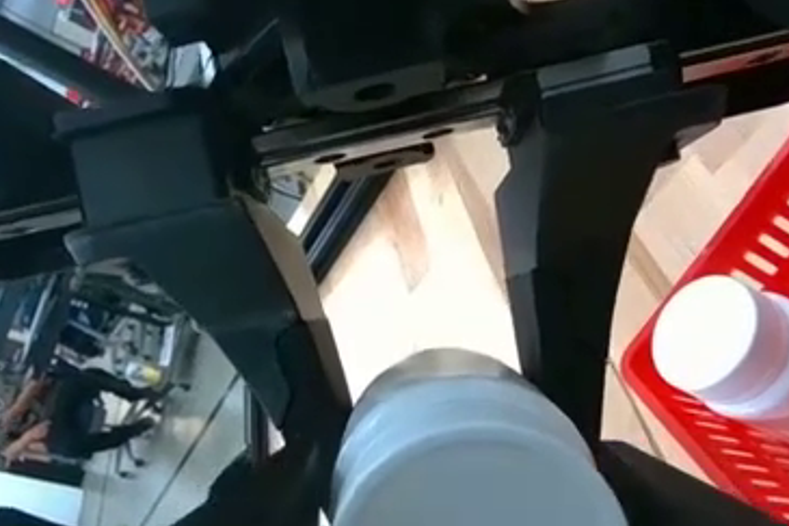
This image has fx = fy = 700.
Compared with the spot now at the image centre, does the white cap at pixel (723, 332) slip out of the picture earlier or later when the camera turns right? Later
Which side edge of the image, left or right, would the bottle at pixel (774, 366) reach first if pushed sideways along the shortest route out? Right
